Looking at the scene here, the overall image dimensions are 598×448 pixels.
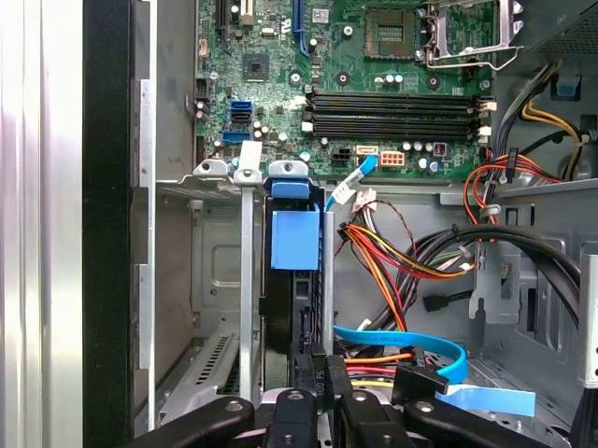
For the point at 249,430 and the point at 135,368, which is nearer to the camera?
the point at 249,430

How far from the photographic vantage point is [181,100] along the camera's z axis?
27.2cm

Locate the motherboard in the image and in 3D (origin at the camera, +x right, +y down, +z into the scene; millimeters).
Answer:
[374,84], at (62, -120, 305)

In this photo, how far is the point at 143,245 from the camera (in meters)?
0.156

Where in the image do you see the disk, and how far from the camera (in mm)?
(291, 318), 171 mm

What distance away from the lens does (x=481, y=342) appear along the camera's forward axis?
32.3 cm

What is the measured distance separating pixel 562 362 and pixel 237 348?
21.4 cm

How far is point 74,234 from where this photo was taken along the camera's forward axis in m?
0.319

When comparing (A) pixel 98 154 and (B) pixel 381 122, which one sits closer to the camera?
(A) pixel 98 154

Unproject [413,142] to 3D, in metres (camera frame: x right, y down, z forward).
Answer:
(0.094, -0.071, 0.304)

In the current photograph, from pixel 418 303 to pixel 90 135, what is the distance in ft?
0.922

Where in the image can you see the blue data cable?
[402, 341]

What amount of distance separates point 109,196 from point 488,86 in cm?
30.3

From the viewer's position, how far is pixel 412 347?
200 mm

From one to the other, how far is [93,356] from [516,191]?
0.913 ft

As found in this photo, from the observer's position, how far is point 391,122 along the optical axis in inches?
11.90

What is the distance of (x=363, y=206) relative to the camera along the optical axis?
299 millimetres

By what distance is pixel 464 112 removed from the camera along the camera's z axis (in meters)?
0.302

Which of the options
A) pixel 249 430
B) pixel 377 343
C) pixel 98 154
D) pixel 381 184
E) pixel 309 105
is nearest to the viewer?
pixel 249 430

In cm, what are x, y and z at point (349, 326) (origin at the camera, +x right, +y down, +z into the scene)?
(4.4, 8.5, 32.4)
